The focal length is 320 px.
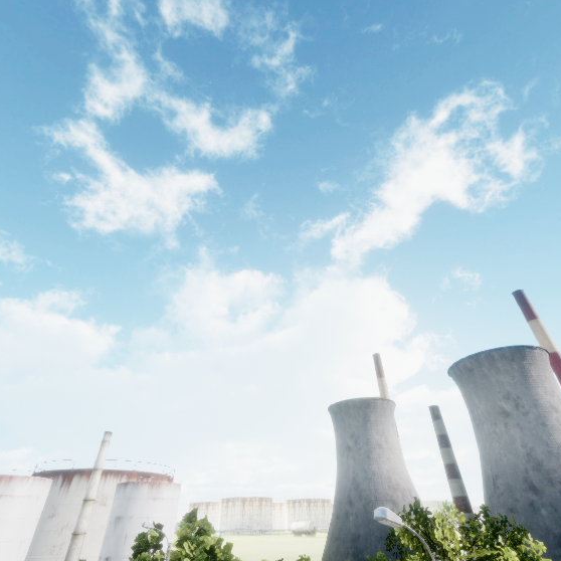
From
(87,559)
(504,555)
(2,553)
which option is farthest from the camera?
(87,559)

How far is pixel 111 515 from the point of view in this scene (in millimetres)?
64657

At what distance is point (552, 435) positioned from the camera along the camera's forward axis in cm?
6917

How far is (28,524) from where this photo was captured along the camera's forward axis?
5525 centimetres

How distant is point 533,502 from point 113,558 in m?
80.0

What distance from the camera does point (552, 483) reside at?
210 ft

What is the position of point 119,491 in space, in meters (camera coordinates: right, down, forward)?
(-32.52, 42.39, 66.46)

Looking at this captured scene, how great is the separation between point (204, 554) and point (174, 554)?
3.34 metres

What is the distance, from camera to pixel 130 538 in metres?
60.8

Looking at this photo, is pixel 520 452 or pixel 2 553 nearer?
pixel 2 553

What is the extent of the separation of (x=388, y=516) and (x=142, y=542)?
40080mm

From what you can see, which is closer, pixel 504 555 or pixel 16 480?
pixel 504 555

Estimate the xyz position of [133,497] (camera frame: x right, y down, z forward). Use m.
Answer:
(-28.80, 42.32, 64.52)

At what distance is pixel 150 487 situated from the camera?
65813mm

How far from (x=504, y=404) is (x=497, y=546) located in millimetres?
78203

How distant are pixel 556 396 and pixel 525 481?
70.3ft

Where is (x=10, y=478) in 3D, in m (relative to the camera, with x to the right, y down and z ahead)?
(-44.95, 32.82, 54.94)

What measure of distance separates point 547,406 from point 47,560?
123 meters

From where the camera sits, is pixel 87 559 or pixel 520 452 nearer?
pixel 520 452

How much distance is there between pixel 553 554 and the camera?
57683mm

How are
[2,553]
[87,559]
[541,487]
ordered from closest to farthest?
[2,553] → [541,487] → [87,559]

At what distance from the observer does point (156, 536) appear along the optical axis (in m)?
38.1

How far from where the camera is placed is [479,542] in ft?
47.5
